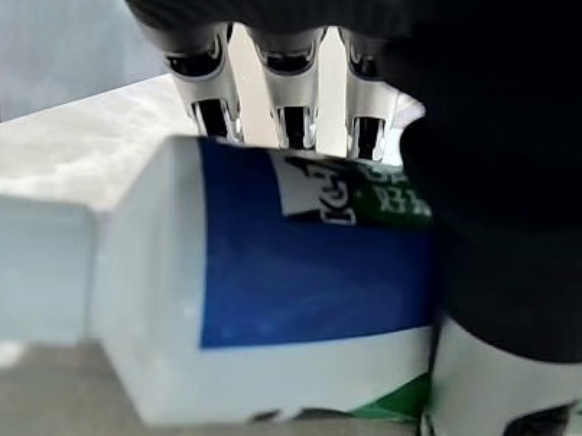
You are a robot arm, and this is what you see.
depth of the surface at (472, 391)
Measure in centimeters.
Roughly 7.6 cm.

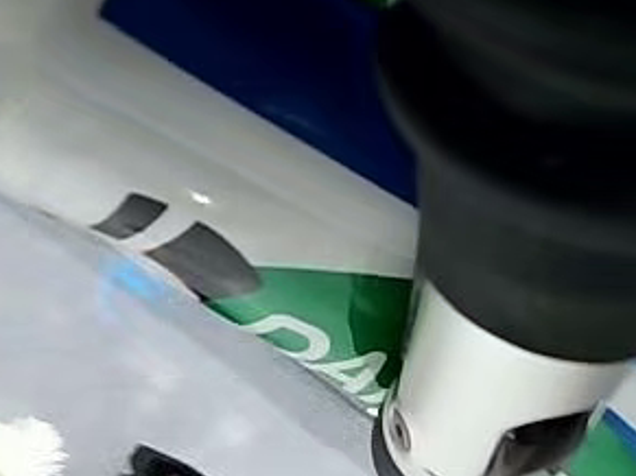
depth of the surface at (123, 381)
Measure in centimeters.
Roughly 48.7 cm.

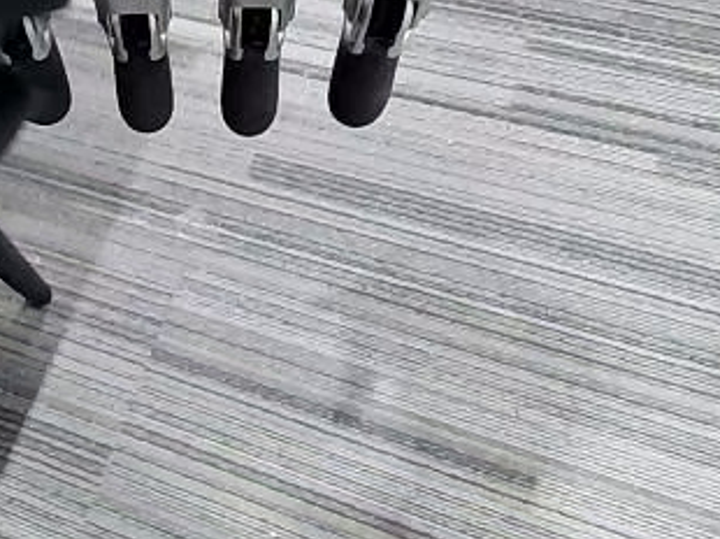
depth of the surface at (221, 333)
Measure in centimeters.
Roughly 64.2 cm.

